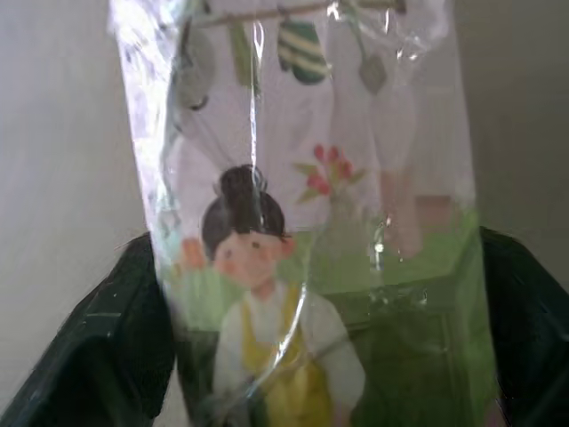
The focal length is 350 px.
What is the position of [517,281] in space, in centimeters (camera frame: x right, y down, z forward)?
(4.5, 1.3, 6.7)

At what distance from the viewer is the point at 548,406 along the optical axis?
6.2 cm

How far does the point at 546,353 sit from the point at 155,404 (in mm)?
74

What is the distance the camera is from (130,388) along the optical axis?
0.210 ft

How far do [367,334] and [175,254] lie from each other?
3.6 cm

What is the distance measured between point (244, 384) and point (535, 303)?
5.4 centimetres

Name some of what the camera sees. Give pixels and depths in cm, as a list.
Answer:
- box (311, 178): 5.8 cm

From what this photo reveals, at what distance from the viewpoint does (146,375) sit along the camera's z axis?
6.7cm

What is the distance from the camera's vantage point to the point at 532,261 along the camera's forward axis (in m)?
0.070

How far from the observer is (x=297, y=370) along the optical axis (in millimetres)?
59

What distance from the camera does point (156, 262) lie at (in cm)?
6.5

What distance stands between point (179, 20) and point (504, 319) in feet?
0.273

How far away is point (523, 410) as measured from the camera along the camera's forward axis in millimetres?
66

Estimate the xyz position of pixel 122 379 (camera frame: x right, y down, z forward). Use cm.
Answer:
(-2.9, 3.0, 6.2)

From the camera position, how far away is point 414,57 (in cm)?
6.1
